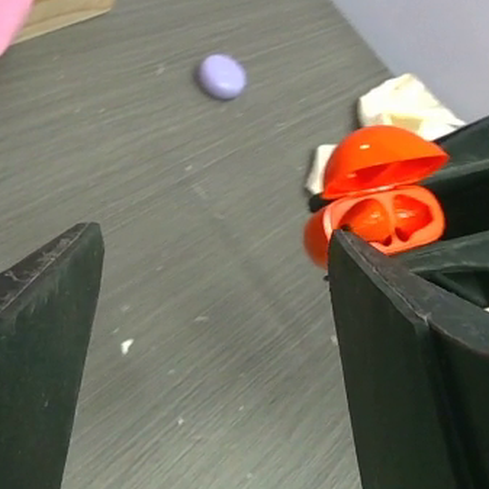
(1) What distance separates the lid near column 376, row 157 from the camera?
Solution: 17.4 cm
